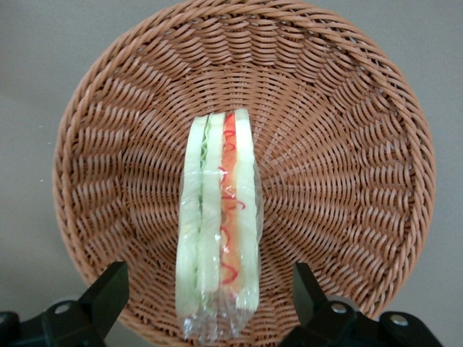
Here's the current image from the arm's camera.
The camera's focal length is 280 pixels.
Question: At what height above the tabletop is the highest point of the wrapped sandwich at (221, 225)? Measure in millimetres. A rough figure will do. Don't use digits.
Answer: One hundred twenty-eight millimetres

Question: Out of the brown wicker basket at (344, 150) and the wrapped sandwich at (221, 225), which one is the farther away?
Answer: The brown wicker basket

